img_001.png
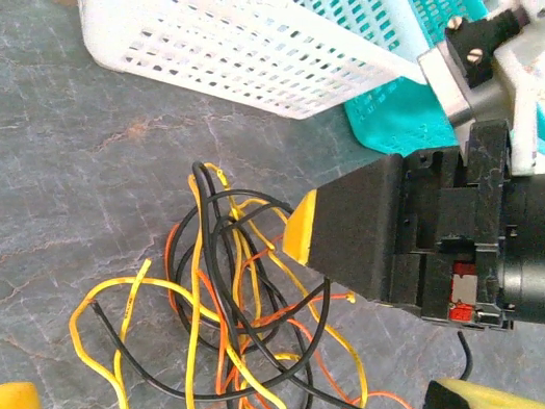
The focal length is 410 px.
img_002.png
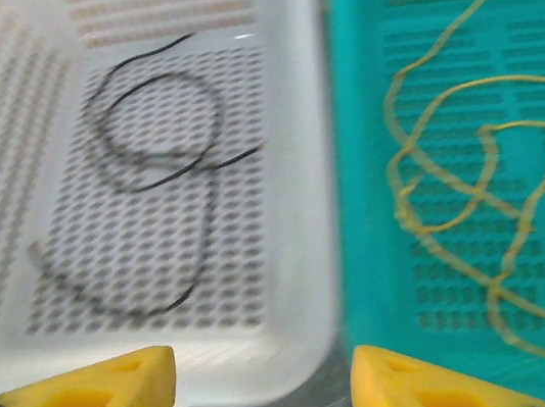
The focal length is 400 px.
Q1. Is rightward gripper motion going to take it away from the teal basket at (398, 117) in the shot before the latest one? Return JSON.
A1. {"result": false}

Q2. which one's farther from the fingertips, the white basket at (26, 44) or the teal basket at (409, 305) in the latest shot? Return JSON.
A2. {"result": "white basket"}

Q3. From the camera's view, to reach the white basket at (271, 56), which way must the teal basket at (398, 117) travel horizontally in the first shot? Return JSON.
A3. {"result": "left"}

